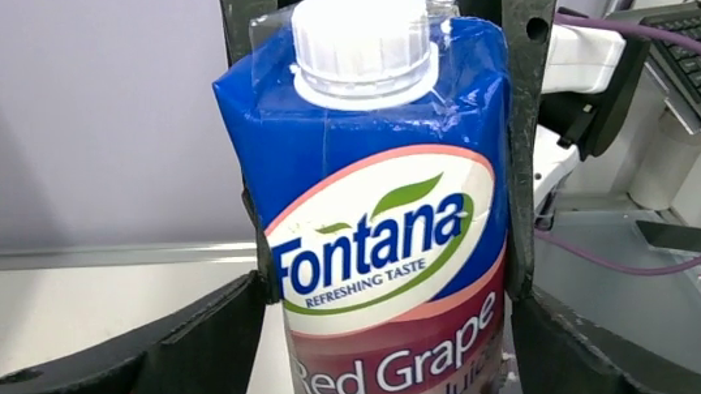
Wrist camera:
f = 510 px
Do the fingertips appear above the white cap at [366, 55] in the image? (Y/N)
N

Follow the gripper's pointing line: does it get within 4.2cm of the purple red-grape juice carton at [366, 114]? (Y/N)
N

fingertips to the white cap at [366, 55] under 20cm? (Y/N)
Y

